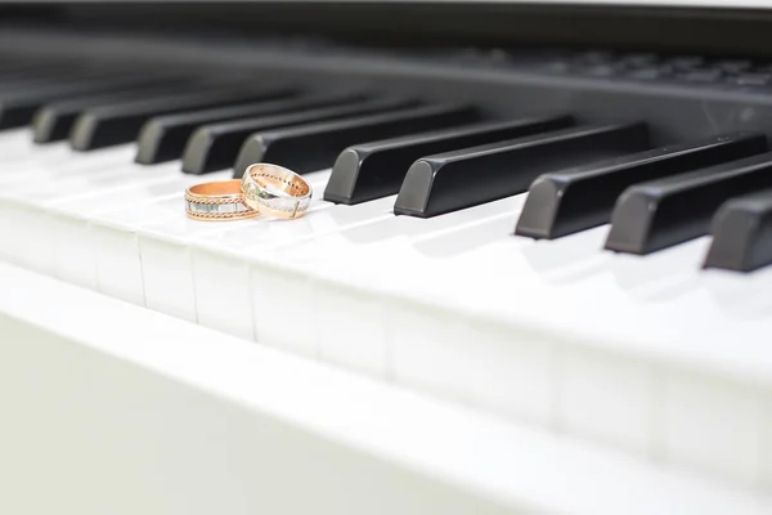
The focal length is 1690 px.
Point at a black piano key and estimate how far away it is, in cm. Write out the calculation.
Pixel: (507, 168)
Edges: (396, 198), (643, 129)
Size in the image = √((643 − 396)² + (198 − 129)²) = 256 px
True size ≈ 6.8 cm
Distance = focal length × true size / size in the image = 1690 × 6.8 / 256 = 44.9 cm
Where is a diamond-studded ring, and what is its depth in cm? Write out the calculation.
Pixel: (218, 202)
Edges: (185, 200), (257, 213)
Size in the image = √((257 − 185)² + (213 − 200)²) = 73 px
True size ≈ 1.9 cm
Distance = focal length × true size / size in the image = 1690 × 1.9 / 73 = 44.0 cm
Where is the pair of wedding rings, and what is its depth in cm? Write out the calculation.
Pixel: (251, 196)
Edges: (185, 204), (310, 189)
Size in the image = √((310 − 185)² + (204 − 189)²) = 126 px
True size ≈ 3.3 cm
Distance = focal length × true size / size in the image = 1690 × 3.3 / 126 = 44.3 cm
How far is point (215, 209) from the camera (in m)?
0.442
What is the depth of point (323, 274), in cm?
39.0
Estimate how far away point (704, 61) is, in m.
0.514
